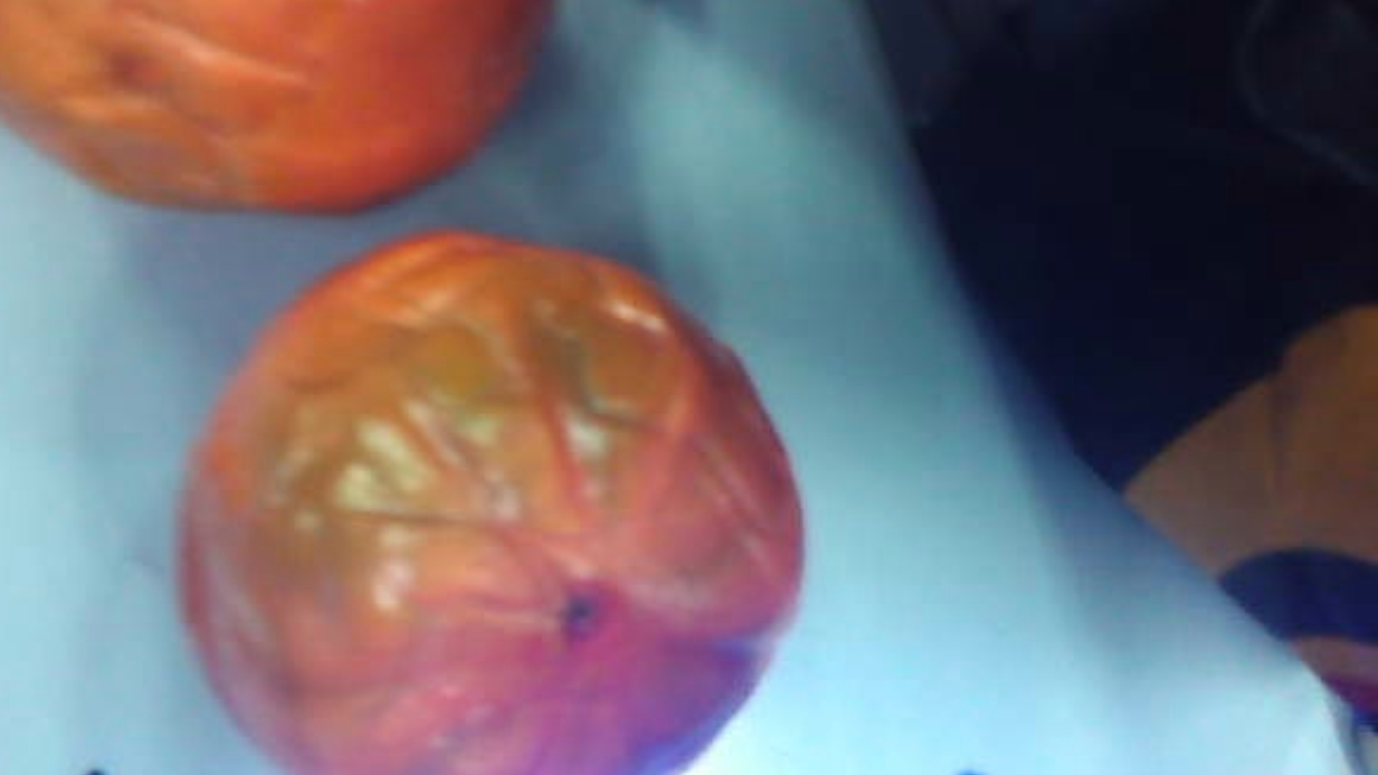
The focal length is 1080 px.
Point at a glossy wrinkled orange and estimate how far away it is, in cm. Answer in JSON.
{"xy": [492, 547], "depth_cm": 10.7}
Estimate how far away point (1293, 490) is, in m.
0.137
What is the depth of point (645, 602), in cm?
11.3
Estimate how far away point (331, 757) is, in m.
0.111
